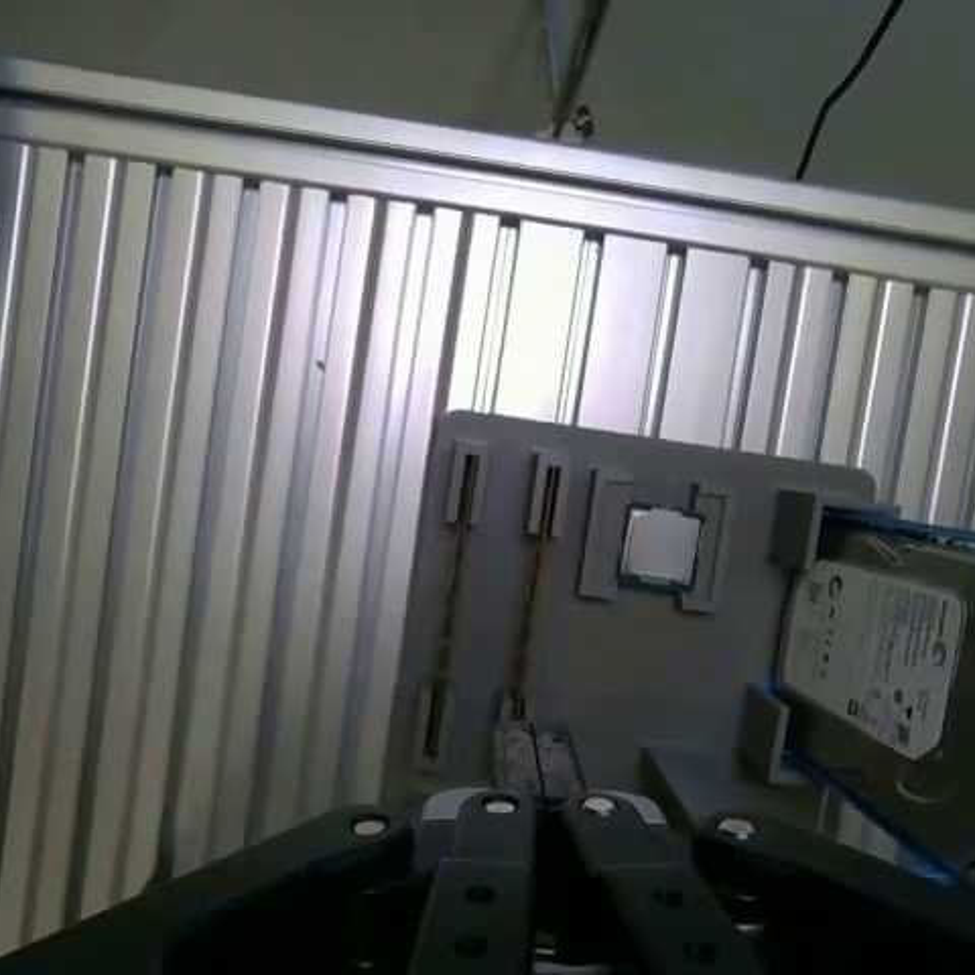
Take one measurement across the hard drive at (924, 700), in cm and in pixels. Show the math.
Physical size ≈ 10.2 cm
Endpoints: (907, 843), (945, 541)
Apparent size = sqrt((945 - 907)^2 + (843 - 541)^2) = 304 px
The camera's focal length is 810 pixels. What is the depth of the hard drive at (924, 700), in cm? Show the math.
Depth = focal length * physical size / apparent size = 810 * 10.2 / 304 = 27.2 cm
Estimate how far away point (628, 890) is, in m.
0.09
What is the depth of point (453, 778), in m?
0.37
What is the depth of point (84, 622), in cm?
37.1
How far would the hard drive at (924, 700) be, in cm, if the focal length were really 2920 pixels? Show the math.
Depth = focal length * physical size / apparent size = 2920 * 10.2 / 304 = 98.0 cm
